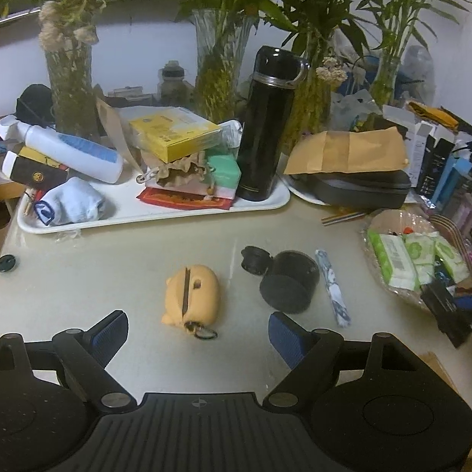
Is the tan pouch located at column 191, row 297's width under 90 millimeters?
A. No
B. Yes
B. Yes
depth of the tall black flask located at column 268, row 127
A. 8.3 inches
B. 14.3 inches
B. 14.3 inches
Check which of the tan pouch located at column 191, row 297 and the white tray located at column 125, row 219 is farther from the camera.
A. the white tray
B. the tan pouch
A. the white tray
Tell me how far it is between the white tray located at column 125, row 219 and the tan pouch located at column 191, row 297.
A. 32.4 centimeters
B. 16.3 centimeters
B. 16.3 centimeters
